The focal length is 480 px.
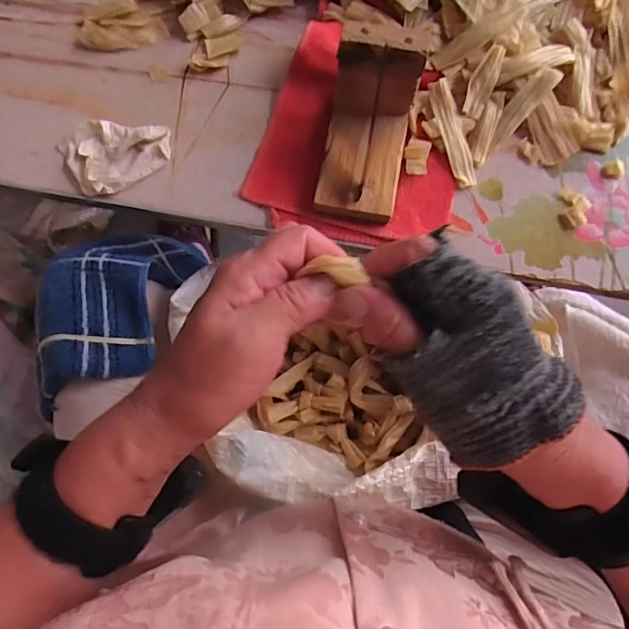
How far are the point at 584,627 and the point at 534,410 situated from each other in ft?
0.297

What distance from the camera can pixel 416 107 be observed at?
38.9 cm

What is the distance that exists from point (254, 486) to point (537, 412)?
0.235 m

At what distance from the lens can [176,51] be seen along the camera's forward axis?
0.411 metres

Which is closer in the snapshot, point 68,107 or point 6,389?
point 68,107

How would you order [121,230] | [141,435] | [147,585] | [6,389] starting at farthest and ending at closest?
[121,230], [6,389], [141,435], [147,585]

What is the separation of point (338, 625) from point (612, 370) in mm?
358

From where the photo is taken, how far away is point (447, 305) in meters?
0.203

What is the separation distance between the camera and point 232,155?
38.9cm

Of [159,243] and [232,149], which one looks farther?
[159,243]

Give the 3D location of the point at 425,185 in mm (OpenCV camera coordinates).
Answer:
(88, -103, 379)

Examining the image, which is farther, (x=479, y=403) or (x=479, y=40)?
(x=479, y=40)

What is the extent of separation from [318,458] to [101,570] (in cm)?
24.7

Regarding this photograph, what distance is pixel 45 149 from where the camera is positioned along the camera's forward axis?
1.296ft

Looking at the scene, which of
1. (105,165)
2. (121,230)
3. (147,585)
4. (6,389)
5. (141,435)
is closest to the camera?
(147,585)

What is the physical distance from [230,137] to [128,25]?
139 mm

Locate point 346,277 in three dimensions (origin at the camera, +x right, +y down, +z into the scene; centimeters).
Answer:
(1.5, -1.7, 22.2)

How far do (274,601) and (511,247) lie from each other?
0.984ft

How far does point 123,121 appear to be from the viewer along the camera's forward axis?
0.396 meters

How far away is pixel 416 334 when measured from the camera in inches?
8.26

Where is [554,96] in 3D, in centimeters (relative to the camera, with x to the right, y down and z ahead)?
(19.2, -17.4, 38.1)

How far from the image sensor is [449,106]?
381 millimetres

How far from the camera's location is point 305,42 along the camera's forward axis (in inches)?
14.71
